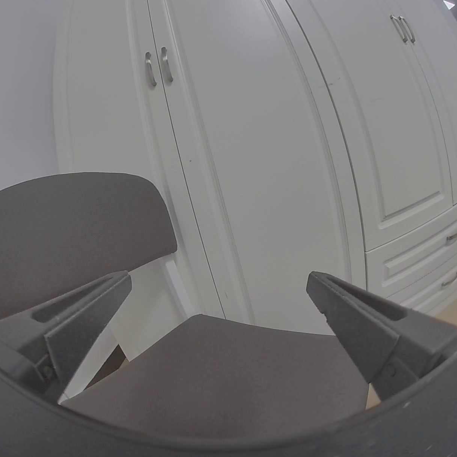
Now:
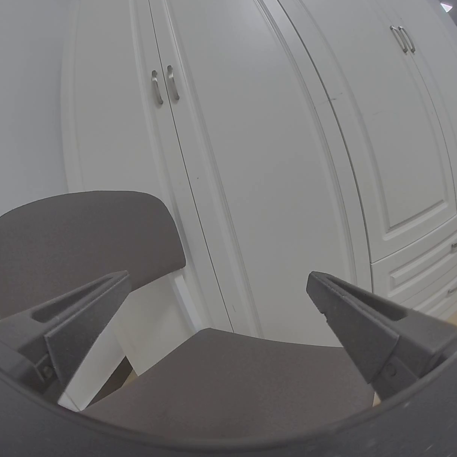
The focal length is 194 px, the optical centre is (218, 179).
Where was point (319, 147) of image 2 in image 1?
[315, 132]
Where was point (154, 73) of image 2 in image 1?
[148, 55]
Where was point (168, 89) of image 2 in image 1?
[161, 71]
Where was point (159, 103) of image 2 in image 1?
[153, 85]
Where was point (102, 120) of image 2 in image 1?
[95, 103]
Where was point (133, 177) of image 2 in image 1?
[125, 160]
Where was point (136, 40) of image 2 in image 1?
[131, 22]
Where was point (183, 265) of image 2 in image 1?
[175, 249]
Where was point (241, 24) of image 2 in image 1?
[239, 7]
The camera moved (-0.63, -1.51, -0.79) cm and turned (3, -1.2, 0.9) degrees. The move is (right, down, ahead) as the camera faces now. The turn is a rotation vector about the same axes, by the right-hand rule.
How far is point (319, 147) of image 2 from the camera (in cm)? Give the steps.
Same point in image 1: (315, 132)
Lens distortion: too large to triangulate
Depth ≈ 43.4 cm
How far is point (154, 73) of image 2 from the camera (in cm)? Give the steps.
Same point in image 1: (148, 55)
Lens distortion: too large to triangulate
Depth ≈ 48.5 cm
